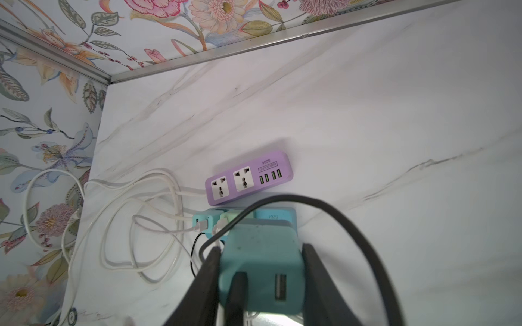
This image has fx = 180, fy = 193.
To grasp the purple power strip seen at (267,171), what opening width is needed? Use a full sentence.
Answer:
The width of the purple power strip seen at (267,171) is 5cm.
